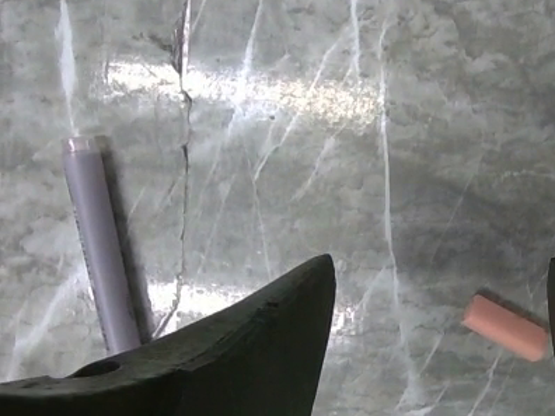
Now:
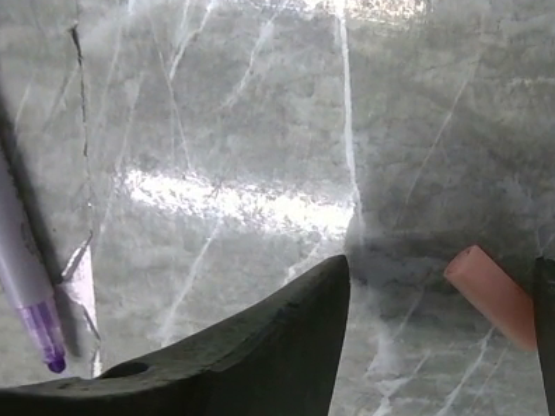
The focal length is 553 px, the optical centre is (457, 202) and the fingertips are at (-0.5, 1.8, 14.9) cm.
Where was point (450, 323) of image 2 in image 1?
[464, 357]
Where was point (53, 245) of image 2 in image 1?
[146, 313]
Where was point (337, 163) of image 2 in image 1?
[378, 236]
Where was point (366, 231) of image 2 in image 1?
[399, 288]
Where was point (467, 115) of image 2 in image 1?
[473, 198]
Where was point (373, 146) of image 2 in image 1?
[405, 223]
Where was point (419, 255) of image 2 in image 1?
[440, 304]
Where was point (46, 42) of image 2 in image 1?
[162, 156]
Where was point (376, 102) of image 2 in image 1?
[407, 192]
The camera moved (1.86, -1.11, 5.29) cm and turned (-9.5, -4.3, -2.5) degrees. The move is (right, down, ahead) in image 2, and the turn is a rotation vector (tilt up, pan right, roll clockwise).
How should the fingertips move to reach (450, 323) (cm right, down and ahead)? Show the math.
Same point in image 1: (464, 357)
Lens distortion: small
Without the rotation = (464, 357) rotated by (9.5, 4.3, 2.5) degrees = (500, 263)
Shift in y = 263 - 323 = -60 px
Pixels from centre = 263 - 202 = 61 px
Depth = (focal length * move down - pixels from centre * move ahead) / shift = (553 * (-1.11) - 61 * 5.29) / (-60) = (-613.83 - 322.69) / (-60) = -936.52 / (-60) = 15.6 cm
Right of the camera = (x - centre x) * depth / focal length = (450 - 457) * 15.6 / 553 = -0.2 cm
Down from the camera = (y - centre y) * depth / focal length = (323 - 202) * 15.6 / 553 = 3.4 cm
From the fingertips = (right, down, depth) - fingertips = (-0.2, 3.4, 15.6) - (-0.5, 1.8, 14.9) = (0.3, 1.6, 0.7) cm
Between the fingers? maybe
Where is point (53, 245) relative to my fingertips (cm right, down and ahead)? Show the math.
Same point in image 1: (146, 313)
Lens distortion: small
Without the rotation = (146, 313) rotated by (9.5, 4.3, 2.5) degrees = (201, 206)
Shift in x = 201 - 53 = 148 px
Pixels from centre = 201 - 457 = -256 px
Depth = (focal length * move right - pixels from centre * move ahead) / shift = (553 * 1.86 - (-256) * 5.29) / 148 = (1028.58 - (-1354.24)) / 148 = 2382.82 / 148 = 16.1 cm
Right of the camera = (x - centre x) * depth / focal length = (53 - 457) * 16.1 / 553 = -11.8 cm
Down from the camera = (y - centre y) * depth / focal length = (245 - 202) * 16.1 / 553 = 1.3 cm
From the fingertips = (right, down, depth) - fingertips = (-11.8, 1.3, 16.1) - (-0.5, 1.8, 14.9) = (-11.3, -0.5, 1.2) cm
Between the fingers? no
